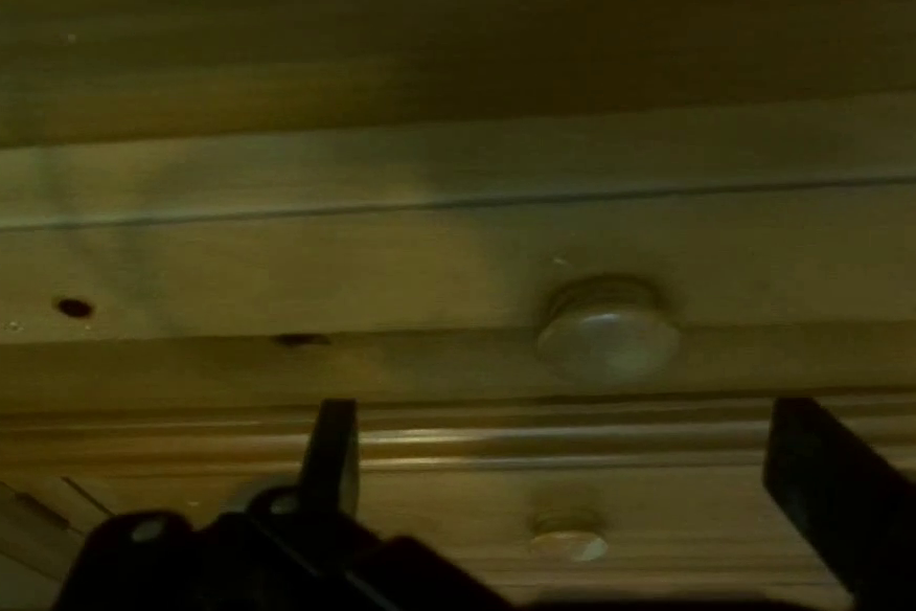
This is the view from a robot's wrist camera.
the round wooden knob at (608,341) grip opening	0.04 metres
